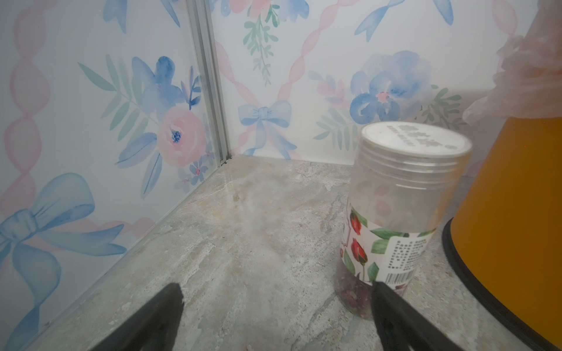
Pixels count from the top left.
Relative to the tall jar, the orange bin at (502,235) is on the right in the image.
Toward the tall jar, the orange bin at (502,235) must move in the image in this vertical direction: up.
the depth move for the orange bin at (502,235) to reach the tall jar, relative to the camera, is closer
